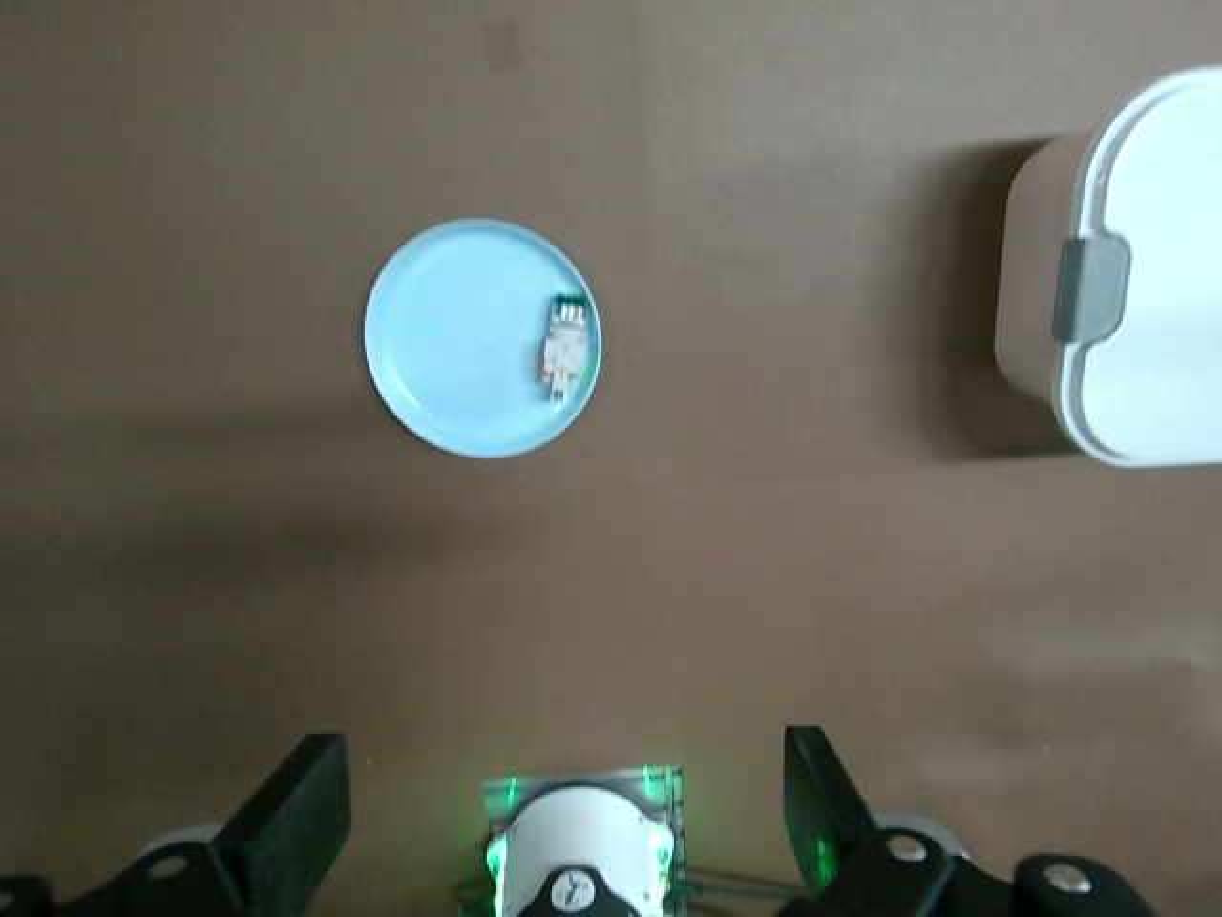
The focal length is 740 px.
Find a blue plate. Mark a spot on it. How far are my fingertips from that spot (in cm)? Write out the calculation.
Where the fingertips would meet: at (571, 745), depth ≈ 16.4 cm
Blue plate: at (461, 300), depth ≈ 58.2 cm
Forward = object depth - fingertip depth = 58.2 - 16.4 = 41.8 cm
Right of the fingertips ≈ -11.3 cm
Down from the fingertips ≈ -19.2 cm
Straight-line distance = √(forward² + right² + down²) = √(41.8² + (-11.3)² + (-19.2)²) = 47.4 cm
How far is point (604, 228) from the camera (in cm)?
57.2
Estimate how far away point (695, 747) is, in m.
0.722
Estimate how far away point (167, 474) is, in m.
0.617
